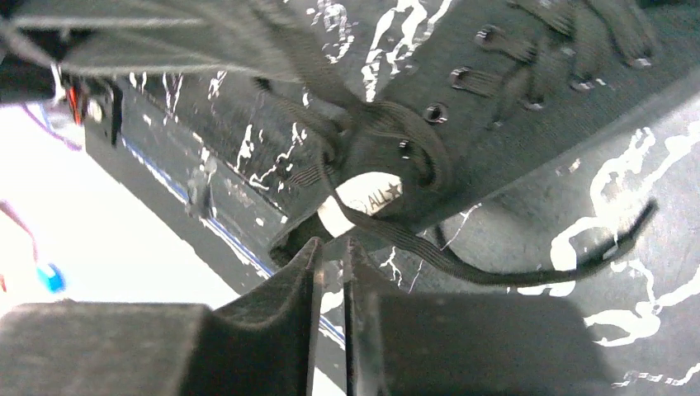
The black shoe is positioned to the gripper's right.
Looking through the camera, the black shoe is about 12.2 centimeters away.
